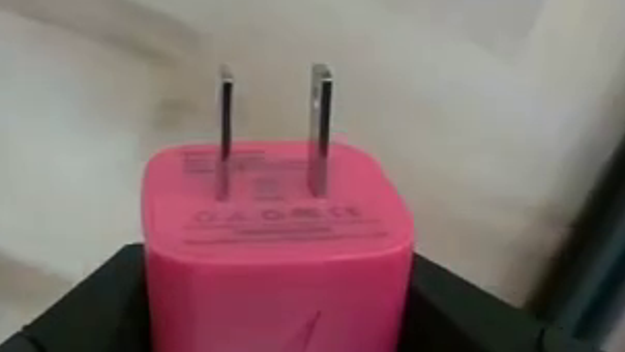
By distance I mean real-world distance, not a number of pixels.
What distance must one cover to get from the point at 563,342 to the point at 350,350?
0.081 ft

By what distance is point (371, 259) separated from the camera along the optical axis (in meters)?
0.08

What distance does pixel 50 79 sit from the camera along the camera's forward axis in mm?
218

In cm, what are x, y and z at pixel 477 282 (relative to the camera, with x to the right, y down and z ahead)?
(5.8, 3.9, 25.7)

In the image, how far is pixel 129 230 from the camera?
23.6 centimetres

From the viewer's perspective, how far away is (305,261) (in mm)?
81

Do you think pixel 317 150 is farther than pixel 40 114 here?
No

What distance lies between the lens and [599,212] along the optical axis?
0.25m

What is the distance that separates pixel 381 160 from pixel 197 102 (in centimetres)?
6.7

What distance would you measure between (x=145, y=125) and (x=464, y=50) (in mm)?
110

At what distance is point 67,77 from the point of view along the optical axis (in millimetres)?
218

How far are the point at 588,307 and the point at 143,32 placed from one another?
17.7cm

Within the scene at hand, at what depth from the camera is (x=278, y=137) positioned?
233 mm

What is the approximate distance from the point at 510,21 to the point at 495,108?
2.9 centimetres

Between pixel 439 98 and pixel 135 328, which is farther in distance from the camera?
pixel 439 98

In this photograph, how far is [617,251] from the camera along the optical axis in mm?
241

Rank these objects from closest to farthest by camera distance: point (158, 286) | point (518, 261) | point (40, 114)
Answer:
point (158, 286)
point (40, 114)
point (518, 261)

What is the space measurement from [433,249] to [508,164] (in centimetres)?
3.9

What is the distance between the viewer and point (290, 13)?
0.730 feet

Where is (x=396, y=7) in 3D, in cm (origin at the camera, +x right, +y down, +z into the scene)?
(2.7, -5.5, 22.7)

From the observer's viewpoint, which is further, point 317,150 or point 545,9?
point 545,9

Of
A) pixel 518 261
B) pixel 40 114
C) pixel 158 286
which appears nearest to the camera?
pixel 158 286

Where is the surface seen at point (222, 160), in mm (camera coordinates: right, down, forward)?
(-13, -2, 96)
